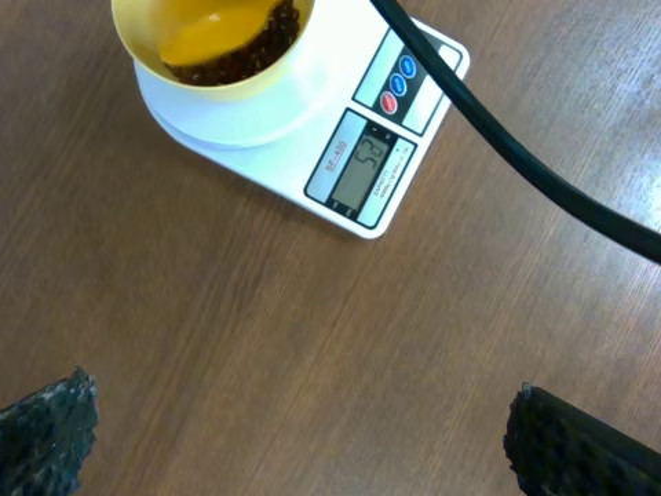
- Give me the range from the camera to the point at column 108, row 416.
- 31.5 cm.
- Depth of the point at column 138, row 405 from the viewer?
- 31.5 cm.
- depth of the point at column 401, row 382
- 31.3 cm.
